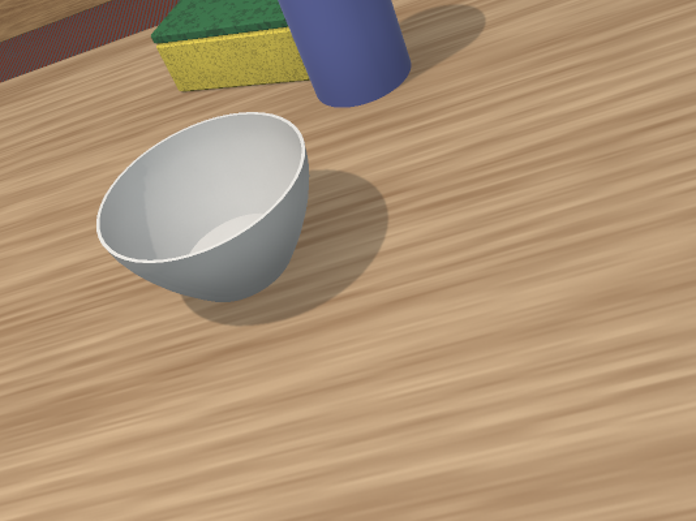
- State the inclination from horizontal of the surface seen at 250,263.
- 66 degrees.
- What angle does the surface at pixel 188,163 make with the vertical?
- 20 degrees.
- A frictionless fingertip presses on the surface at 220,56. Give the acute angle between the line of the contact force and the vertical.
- 90 degrees.
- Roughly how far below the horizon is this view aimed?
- 41 degrees.
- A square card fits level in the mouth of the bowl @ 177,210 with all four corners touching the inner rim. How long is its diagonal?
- 9 cm.
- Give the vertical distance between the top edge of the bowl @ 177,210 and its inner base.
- 4 cm.
